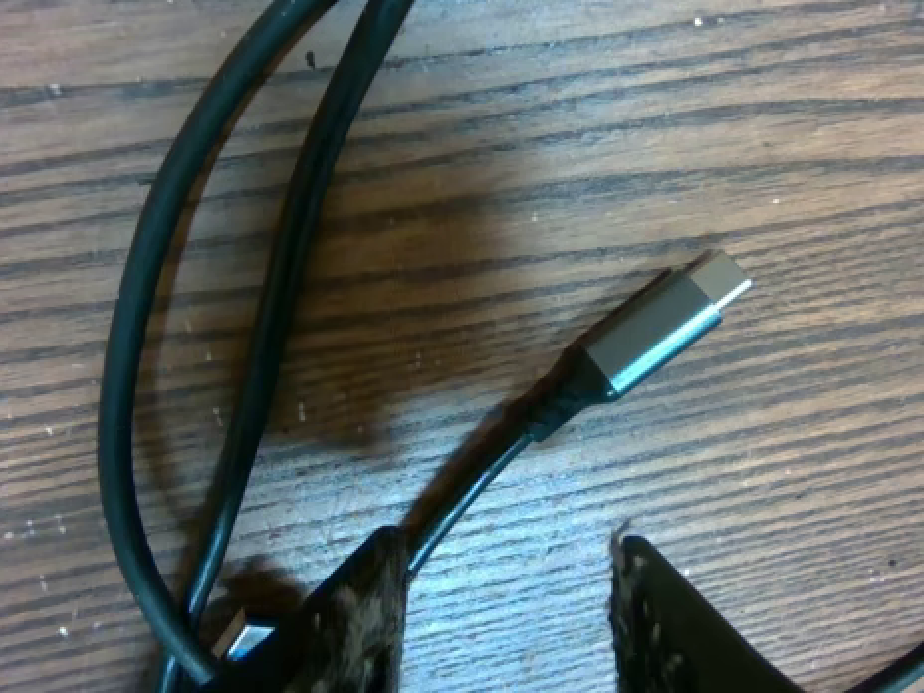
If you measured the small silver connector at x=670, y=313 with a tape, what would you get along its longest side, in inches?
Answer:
1.1 in.
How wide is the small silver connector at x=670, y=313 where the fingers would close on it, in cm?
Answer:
1.1 cm.
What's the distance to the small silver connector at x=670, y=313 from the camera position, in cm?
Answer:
10.3 cm.
